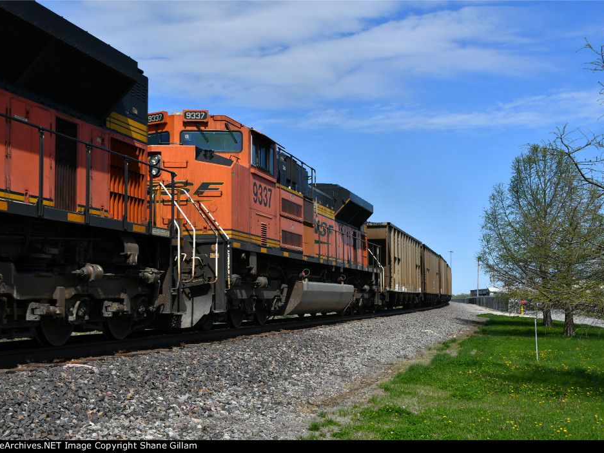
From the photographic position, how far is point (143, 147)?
983 cm

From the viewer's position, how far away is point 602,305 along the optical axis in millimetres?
7035

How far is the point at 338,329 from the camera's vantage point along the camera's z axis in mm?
14103

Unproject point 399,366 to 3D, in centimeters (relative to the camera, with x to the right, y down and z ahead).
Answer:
(174, 251, 1049)

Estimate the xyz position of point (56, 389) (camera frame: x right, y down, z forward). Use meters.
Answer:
(-2.27, 1.51, 5.38)

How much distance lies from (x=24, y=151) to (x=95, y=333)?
5.96 m

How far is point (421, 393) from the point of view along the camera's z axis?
7.65 m

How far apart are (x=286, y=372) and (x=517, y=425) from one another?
11.1 ft

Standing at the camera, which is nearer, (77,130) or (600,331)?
(77,130)

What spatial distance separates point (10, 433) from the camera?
14.4ft

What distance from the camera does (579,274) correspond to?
8113 millimetres

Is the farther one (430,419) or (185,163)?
(185,163)

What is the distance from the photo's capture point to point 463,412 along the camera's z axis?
6.48 metres

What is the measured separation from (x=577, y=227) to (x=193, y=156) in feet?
22.9

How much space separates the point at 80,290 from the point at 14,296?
1.04 m

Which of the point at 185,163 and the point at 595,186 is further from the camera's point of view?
the point at 185,163

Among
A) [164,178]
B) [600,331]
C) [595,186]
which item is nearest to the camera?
[595,186]

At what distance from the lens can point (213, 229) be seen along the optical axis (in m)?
10.8

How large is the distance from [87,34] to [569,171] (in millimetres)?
7989

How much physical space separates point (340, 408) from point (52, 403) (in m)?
3.15

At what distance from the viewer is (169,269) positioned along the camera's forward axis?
31.3ft

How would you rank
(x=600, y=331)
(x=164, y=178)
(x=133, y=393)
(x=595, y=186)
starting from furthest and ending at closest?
(x=600, y=331), (x=164, y=178), (x=595, y=186), (x=133, y=393)

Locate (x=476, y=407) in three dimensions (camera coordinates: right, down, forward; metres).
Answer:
(2.01, 2.10, 6.82)
